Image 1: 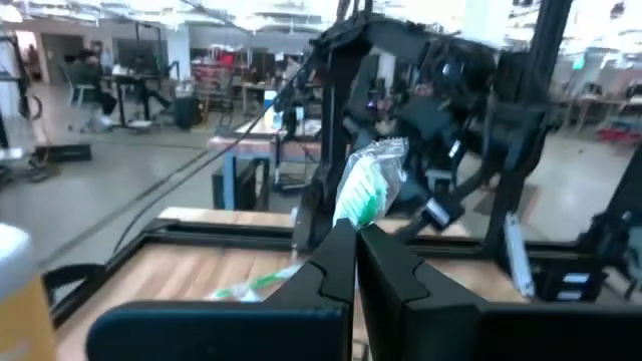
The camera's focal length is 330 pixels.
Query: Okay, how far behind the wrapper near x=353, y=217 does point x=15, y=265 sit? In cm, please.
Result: 15 centimeters
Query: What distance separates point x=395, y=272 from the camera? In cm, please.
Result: 7 centimeters
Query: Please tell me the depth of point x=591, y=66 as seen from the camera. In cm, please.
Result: 390 centimeters
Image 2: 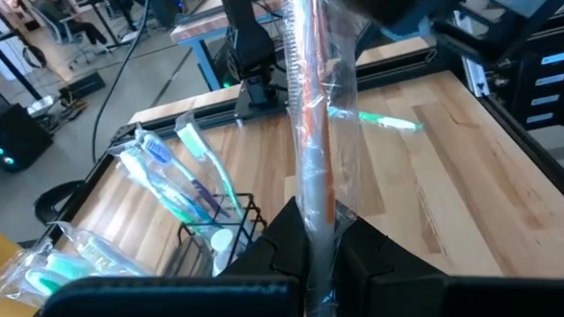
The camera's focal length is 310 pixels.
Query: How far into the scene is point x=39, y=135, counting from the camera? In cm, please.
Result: 316 centimeters
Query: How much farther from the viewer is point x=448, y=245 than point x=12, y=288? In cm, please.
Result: 13 centimeters
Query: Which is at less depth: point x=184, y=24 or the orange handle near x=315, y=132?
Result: the orange handle near x=315, y=132
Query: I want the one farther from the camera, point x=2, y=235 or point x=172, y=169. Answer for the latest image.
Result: point x=2, y=235
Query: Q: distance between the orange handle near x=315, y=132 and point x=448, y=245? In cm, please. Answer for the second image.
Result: 31 centimeters
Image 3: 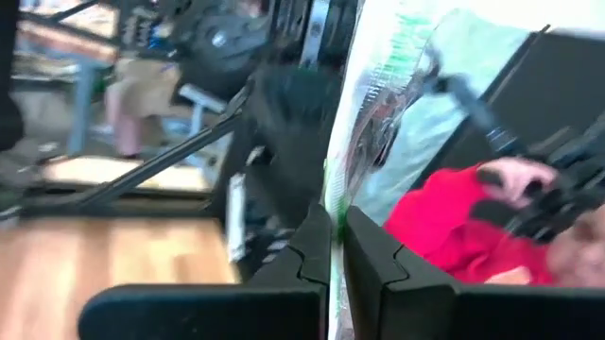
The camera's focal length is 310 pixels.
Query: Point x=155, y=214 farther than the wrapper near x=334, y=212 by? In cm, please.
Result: 47 centimeters
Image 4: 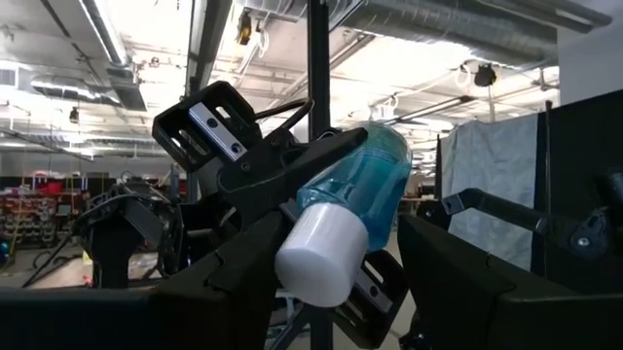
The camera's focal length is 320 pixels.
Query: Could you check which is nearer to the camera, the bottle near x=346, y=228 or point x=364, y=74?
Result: the bottle near x=346, y=228
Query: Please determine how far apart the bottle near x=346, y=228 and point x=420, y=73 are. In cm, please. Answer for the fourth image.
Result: 437 centimeters
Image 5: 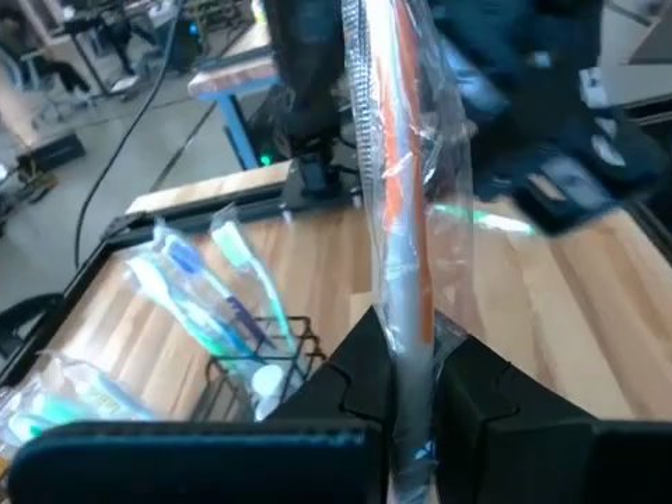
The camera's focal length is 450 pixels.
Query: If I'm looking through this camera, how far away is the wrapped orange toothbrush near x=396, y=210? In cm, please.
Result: 8 centimeters
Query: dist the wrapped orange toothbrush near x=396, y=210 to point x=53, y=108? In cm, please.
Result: 557 centimeters
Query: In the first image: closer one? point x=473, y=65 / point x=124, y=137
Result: point x=473, y=65
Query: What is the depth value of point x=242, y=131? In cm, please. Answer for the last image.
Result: 174 centimeters
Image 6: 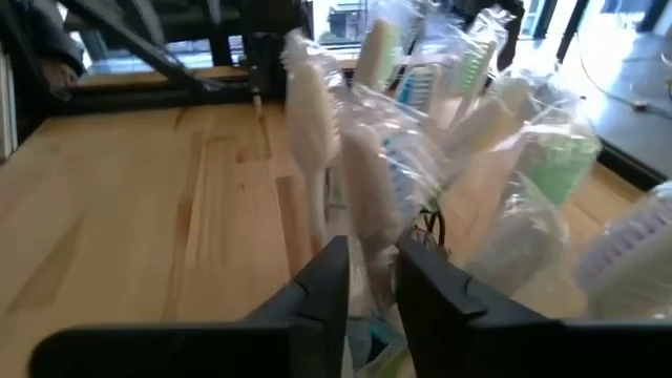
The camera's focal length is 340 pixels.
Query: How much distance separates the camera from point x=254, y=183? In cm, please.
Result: 38 centimeters
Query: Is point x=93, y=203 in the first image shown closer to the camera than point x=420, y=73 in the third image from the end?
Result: yes
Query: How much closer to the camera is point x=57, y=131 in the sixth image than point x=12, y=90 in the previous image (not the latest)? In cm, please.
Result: 397 centimeters
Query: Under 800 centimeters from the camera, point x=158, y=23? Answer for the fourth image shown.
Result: yes
